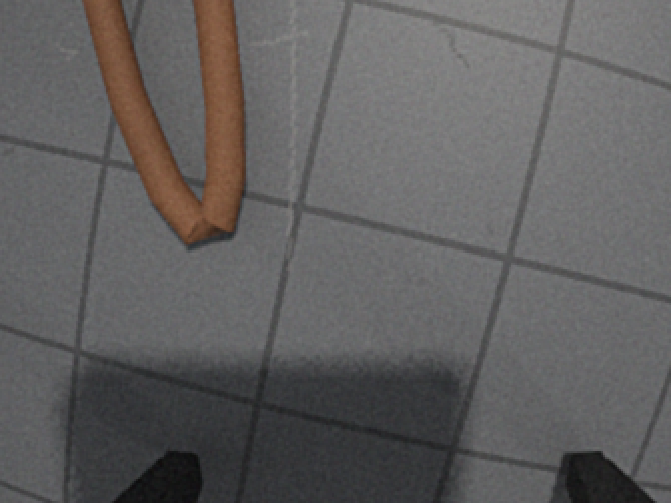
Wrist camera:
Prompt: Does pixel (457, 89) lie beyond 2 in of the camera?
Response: yep

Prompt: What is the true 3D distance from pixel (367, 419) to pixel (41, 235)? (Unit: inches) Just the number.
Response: 2.7

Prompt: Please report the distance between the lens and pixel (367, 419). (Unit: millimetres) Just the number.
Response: 117

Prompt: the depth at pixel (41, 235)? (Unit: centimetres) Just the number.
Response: 11.7

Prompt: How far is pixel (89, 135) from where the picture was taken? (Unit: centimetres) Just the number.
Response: 11.3

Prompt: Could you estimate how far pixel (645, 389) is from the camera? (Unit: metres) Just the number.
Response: 0.111

